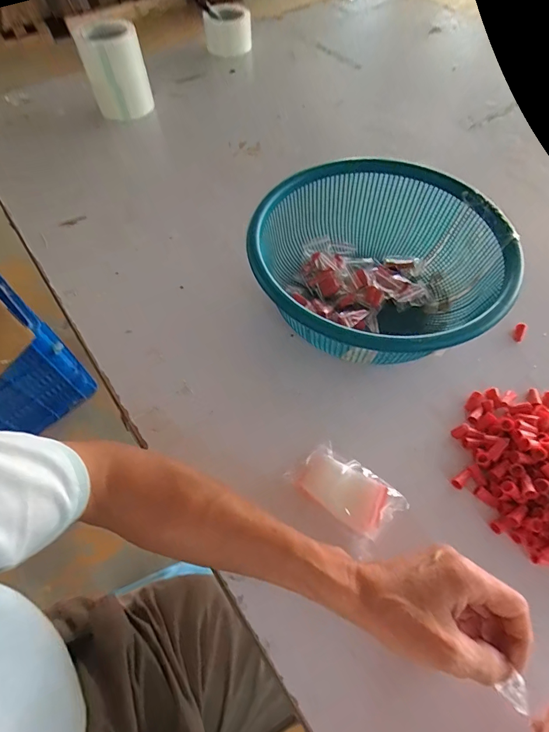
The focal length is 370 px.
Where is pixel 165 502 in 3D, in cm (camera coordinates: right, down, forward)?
(-8.9, 11.1, 30.5)

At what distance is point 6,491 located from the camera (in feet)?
0.773

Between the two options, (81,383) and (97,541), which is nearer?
(97,541)

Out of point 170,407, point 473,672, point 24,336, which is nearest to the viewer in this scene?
point 473,672

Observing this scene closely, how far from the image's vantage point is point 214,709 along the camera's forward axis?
0.397 m

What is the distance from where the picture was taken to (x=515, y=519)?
1.126 feet

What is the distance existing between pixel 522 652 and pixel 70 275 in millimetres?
619

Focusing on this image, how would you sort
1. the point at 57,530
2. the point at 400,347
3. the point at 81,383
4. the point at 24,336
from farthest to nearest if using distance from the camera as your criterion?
the point at 81,383 → the point at 24,336 → the point at 400,347 → the point at 57,530

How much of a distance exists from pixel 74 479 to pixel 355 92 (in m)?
1.047

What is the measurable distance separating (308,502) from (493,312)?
25.4cm

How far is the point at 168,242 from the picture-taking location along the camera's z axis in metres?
0.574

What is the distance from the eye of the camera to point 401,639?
0.830ft

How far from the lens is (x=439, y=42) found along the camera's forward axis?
103.7 cm

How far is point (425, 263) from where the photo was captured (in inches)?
20.51

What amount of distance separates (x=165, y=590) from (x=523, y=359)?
1.692 feet

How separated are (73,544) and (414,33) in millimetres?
1788

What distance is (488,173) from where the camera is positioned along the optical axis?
64.8cm

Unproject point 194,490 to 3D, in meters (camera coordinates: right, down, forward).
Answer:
(-0.066, 0.103, 0.309)

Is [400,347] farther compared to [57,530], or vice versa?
[400,347]

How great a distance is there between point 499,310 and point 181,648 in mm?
482

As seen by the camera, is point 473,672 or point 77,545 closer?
point 473,672

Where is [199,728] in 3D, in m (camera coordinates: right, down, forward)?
(-0.072, 0.351, 0.360)

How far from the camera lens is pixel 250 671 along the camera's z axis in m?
0.410
